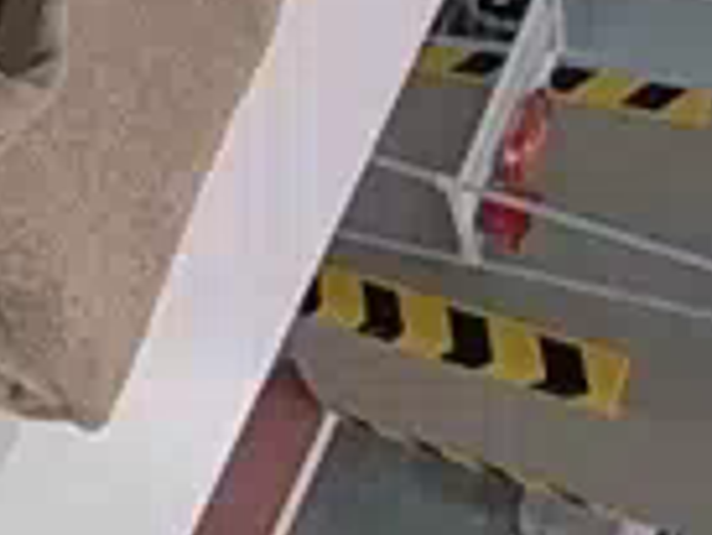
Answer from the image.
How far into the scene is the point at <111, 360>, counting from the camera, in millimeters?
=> about 346 mm
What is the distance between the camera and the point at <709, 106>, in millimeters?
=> about 2442 mm
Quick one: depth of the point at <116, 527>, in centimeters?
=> about 50 cm
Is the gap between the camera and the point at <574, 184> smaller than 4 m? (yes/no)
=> yes
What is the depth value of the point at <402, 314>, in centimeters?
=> about 236 cm
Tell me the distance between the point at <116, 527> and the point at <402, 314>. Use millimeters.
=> about 1863 mm
